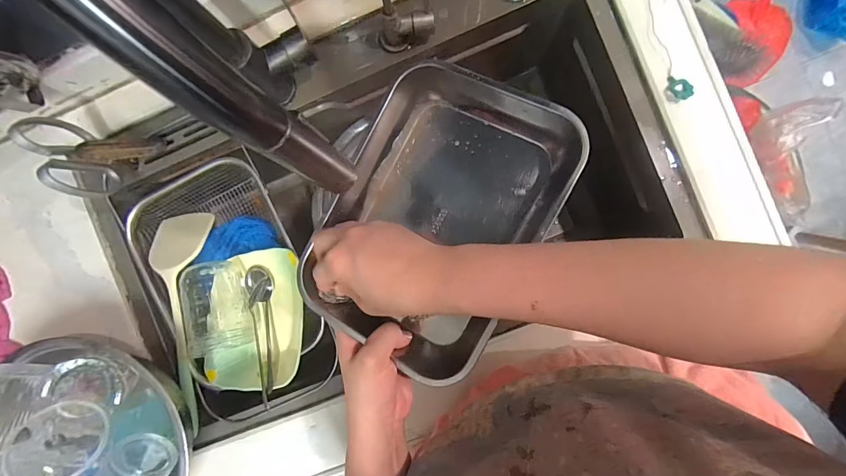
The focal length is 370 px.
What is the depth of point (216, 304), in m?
0.493
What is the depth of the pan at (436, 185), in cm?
33.4
